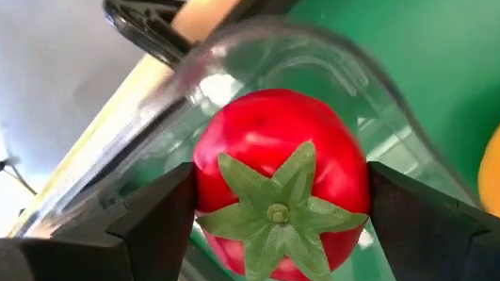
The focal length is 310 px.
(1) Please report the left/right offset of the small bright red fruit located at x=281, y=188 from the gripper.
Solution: Left: 3 mm
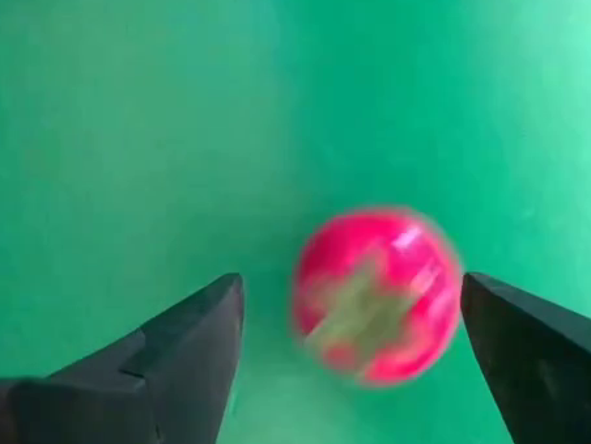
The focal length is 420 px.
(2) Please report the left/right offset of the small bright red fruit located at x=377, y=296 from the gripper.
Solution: Right: 9 mm
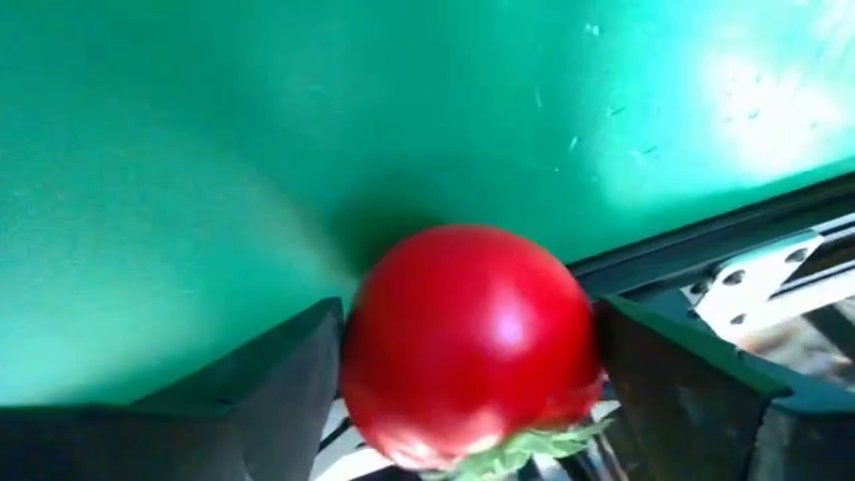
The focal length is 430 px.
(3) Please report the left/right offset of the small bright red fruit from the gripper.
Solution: Left: 4 mm
